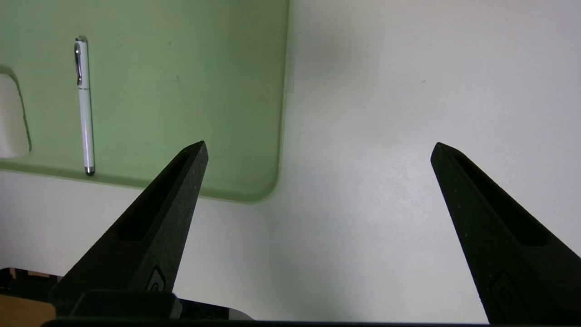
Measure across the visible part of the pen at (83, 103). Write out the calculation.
Actual size ~ 14.0 cm
Opposite edges: (80, 36), (88, 175)
Apparent size = sqrt((88 - 80)**2 + (175 - 36)**2) = 139 px
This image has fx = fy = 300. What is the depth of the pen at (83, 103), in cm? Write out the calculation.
Depth = focal length * actual size / apparent size = 300 * 14.0 / 139 = 30.2 cm
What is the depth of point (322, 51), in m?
0.268
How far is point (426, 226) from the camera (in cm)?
28.7
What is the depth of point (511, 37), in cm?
24.7
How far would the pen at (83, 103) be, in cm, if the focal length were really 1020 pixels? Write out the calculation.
Depth = focal length * actual size / apparent size = 1020 * 14.0 / 139 = 102.7 cm
